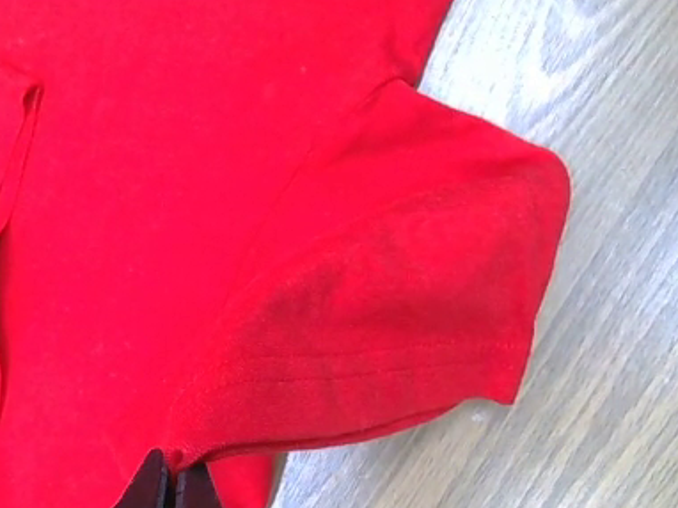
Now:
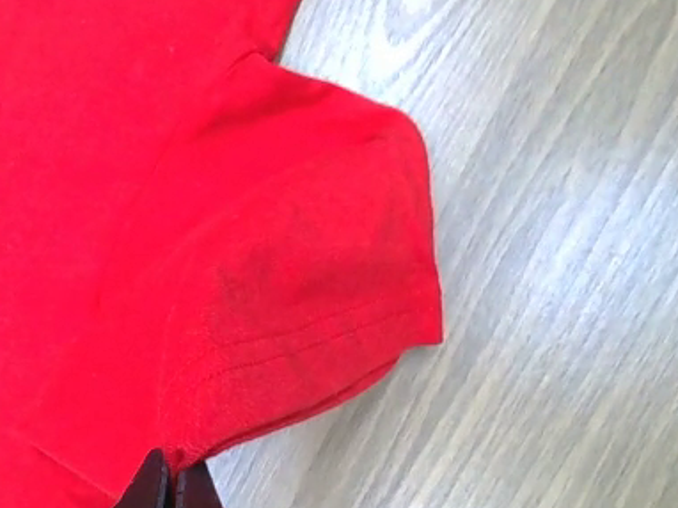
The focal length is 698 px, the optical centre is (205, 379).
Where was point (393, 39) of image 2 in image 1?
[548, 68]
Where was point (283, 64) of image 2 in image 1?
[423, 91]
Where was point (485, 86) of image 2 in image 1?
[655, 119]
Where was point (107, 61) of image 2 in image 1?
[237, 87]
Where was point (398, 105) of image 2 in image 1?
[549, 142]
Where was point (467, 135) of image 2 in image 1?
[630, 174]
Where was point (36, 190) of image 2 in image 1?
[160, 218]
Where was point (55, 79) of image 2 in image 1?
[184, 104]
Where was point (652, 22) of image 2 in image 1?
out of view
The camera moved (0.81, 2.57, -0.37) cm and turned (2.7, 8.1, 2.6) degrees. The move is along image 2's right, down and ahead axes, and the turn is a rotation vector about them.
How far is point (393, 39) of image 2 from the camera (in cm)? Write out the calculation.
Match in image 1: (548, 68)
Lens distortion: small
With the camera's turn undone = (548, 68) rotated by (-2.7, -8.1, -2.6) degrees = (415, 110)
Parallax in y = 110 - 39 = 71 px
Pixels from centre = 110 - 379 = -269 px
Depth = (focal length · move down - pixels from centre · move ahead) / parallax = (698 · 2.57 - (-269) · (-0.37)) / 71 = (1793.86 - 99.53) / 71 = 1694.33 / 71 = 23.9 cm
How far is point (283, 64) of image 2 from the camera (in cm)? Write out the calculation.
Match in image 1: (423, 91)
Lens distortion: small
With the camera's turn undone = (423, 91) rotated by (-2.7, -8.1, -2.6) degrees = (304, 130)
Parallax in y = 130 - 64 = 66 px
Pixels from centre = 130 - 379 = -249 px
Depth = (focal length · move down - pixels from centre · move ahead) / parallax = (698 · 2.57 - (-249) · (-0.37)) / 66 = (1793.86 - 92.13) / 66 = 1701.73 / 66 = 25.8 cm
